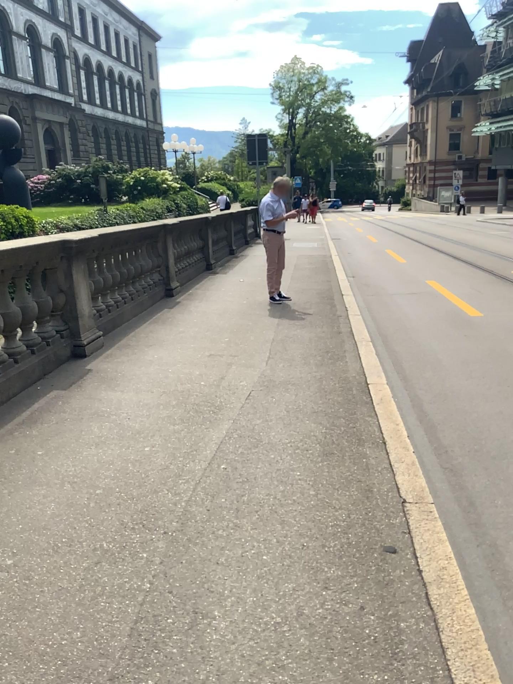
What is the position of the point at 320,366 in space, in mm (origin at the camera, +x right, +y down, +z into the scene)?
(560, 271, 4875)

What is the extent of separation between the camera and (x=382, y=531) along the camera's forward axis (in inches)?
96.5

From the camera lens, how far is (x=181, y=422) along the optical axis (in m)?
3.62

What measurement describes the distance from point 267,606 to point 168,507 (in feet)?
2.63

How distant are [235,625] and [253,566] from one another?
32cm

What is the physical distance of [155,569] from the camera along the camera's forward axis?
220cm

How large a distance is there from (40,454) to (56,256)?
2214 millimetres

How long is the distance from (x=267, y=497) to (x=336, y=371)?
2.16 meters

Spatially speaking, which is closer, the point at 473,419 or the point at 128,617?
the point at 128,617

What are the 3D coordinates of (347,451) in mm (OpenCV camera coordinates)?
(522, 665, 3221)

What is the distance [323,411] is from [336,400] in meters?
0.25

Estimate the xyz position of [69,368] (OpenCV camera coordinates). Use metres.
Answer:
(-1.51, 0.28, 4.62)

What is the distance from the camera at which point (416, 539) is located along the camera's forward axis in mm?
2398

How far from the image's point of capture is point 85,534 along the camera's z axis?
95.4 inches

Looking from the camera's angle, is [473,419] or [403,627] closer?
[403,627]

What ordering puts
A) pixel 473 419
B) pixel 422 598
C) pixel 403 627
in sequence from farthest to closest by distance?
pixel 473 419 → pixel 422 598 → pixel 403 627

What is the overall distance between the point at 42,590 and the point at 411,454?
2108 mm

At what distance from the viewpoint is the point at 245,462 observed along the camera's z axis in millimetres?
3100

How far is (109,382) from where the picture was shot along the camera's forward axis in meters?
4.32

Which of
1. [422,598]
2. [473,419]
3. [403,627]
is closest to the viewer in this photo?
[403,627]

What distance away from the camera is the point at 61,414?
371cm

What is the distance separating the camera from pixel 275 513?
2.60 metres
